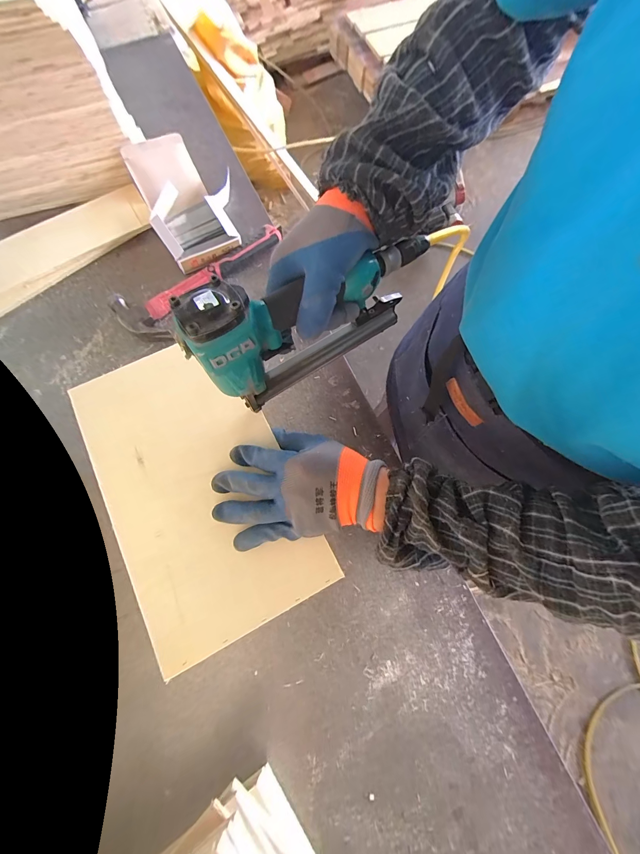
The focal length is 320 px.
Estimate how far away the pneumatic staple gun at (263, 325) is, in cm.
32.7
